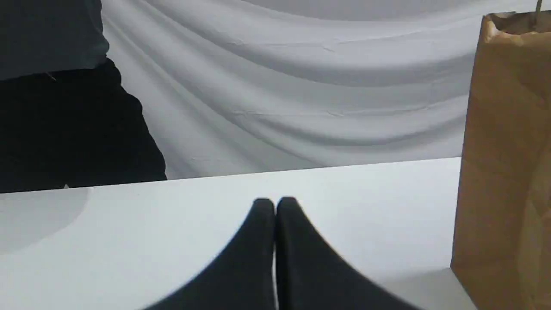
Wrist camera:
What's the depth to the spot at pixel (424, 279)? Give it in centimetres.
42.4 cm
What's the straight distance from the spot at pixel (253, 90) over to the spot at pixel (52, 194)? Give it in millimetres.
748 mm
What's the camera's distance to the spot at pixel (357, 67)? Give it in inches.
50.6 in
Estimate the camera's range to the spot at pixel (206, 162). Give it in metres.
1.428 m
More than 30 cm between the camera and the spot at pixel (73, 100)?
Yes
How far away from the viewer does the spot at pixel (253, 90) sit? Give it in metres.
1.322 m
